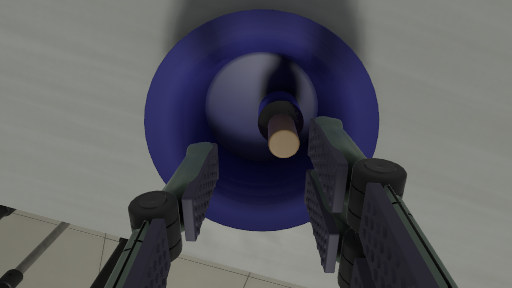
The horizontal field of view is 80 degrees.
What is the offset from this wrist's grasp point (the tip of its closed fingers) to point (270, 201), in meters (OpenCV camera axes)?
(0.007, 0.024, 0.078)

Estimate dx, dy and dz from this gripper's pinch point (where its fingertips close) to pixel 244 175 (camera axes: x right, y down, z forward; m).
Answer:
(-0.011, 0.009, 0.098)

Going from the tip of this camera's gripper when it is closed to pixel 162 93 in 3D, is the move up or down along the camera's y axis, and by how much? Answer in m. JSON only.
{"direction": "up", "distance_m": 0.043}

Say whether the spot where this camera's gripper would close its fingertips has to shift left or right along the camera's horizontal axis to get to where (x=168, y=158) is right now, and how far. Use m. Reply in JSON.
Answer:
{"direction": "left", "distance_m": 0.056}

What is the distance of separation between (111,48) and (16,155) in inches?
5.00

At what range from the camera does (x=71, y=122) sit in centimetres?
24.0

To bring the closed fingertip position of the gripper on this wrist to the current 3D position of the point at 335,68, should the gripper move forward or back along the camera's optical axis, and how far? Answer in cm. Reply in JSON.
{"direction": "forward", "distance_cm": 3.7}

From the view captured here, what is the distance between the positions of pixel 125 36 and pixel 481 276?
0.372m

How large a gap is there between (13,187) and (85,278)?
128.8 cm

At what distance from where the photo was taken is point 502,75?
219 millimetres

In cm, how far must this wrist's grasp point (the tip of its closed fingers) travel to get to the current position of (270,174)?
10.1

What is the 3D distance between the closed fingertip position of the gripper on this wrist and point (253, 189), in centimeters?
8.9

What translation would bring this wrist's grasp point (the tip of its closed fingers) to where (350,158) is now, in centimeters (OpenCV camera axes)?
(2.8, -1.0, -3.0)

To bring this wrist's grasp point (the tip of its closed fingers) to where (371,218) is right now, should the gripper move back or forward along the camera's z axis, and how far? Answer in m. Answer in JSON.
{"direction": "back", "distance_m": 0.053}

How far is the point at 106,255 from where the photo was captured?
4.133 feet

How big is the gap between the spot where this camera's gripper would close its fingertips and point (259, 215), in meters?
0.080

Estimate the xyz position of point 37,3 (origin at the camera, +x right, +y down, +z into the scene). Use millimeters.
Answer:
(-148, -95, 208)

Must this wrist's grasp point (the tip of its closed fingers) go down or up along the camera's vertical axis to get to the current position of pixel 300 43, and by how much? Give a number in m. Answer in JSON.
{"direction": "up", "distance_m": 0.068}

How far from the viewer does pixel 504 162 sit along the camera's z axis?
244 millimetres

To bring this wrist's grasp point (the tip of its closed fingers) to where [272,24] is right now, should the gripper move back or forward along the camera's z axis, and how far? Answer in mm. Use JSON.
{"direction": "forward", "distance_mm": 27}
